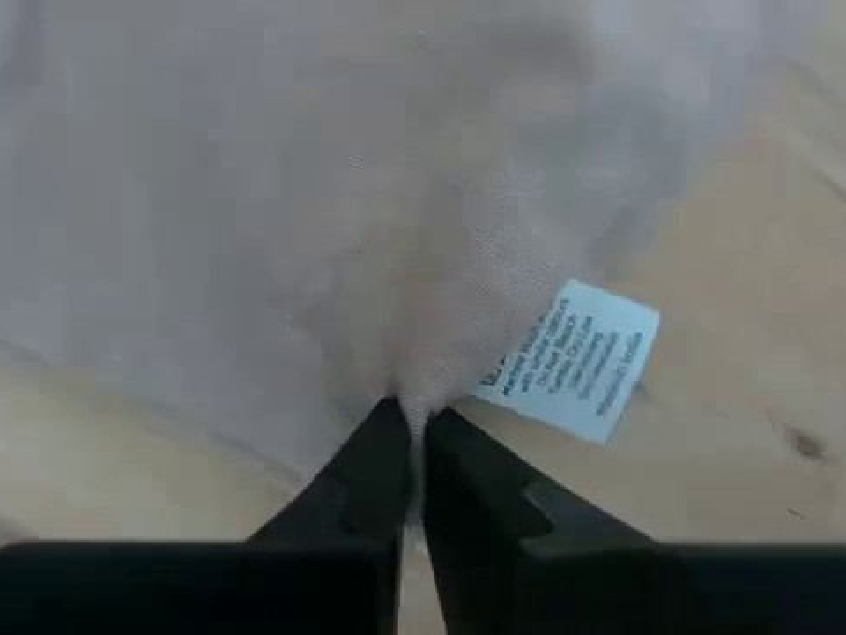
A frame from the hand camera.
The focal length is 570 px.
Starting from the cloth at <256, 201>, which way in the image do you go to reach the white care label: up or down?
down
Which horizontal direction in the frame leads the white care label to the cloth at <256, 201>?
left
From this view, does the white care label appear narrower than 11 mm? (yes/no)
no
